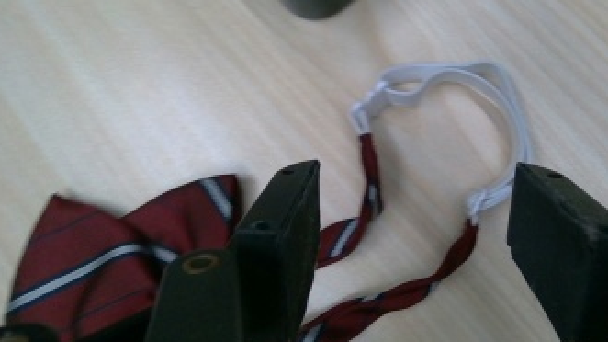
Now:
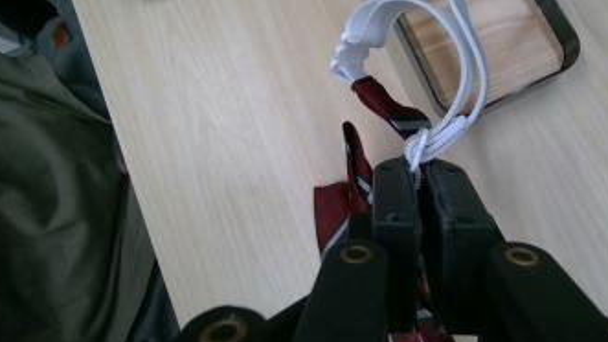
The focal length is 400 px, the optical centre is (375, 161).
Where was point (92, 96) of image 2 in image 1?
out of view
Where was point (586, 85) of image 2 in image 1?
out of view
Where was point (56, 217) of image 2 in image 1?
out of view
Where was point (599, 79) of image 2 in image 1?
out of view
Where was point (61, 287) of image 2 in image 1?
out of view
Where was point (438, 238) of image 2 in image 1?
on the gripper
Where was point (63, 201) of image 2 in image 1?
out of view
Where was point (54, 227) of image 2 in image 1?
out of view
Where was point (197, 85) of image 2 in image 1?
out of view
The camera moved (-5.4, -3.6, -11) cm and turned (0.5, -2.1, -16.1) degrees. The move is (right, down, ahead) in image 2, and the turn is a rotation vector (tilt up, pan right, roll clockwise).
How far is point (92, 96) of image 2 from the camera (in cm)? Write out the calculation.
In image 1: out of view, so can't triangulate
Depth by eye ~ 36.5 cm
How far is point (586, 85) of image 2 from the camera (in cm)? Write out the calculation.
In image 1: out of view, so can't triangulate
Depth by eye ~ 27.7 cm
